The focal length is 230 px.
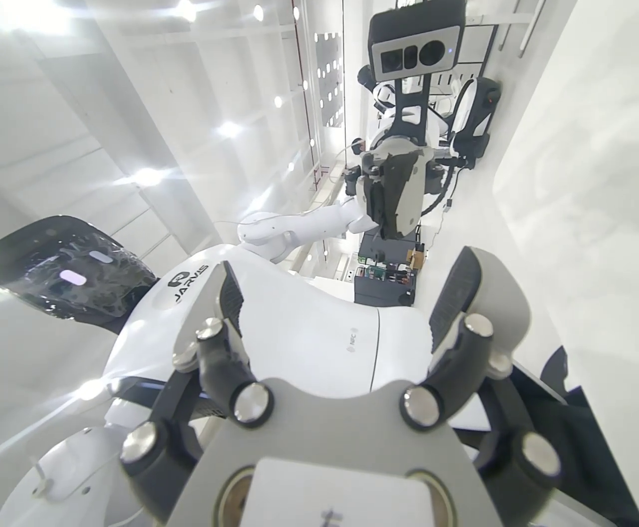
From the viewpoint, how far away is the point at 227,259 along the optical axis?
415 mm

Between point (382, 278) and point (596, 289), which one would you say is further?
point (382, 278)

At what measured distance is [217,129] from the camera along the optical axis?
14.325 ft

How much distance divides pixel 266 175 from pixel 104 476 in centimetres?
608.6

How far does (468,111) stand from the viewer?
2226mm

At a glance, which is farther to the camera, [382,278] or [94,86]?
[382,278]

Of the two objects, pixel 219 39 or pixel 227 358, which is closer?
pixel 227 358

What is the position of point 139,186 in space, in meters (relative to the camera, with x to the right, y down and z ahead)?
(-3.164, -0.947, 3.534)

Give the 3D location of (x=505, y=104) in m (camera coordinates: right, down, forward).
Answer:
(1.528, -1.306, 2.039)

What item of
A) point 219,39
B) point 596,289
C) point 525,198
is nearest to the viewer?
point 596,289

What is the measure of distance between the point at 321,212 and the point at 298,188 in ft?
22.284

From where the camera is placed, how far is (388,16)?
16.7 cm

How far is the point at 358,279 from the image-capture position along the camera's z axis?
17.426ft

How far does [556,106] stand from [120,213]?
4.787 m

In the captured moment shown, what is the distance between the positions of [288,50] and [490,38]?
524.6 cm

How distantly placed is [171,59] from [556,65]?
5105mm

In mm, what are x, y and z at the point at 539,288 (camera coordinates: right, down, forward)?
(287, 60, 318)

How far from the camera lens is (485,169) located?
2306 millimetres

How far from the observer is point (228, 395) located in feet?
0.203

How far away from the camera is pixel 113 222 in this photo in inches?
131.65

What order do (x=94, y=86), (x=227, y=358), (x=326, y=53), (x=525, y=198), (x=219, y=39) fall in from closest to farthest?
(x=227, y=358)
(x=525, y=198)
(x=94, y=86)
(x=219, y=39)
(x=326, y=53)

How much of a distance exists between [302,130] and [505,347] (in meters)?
7.639

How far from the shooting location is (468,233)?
249.0 cm
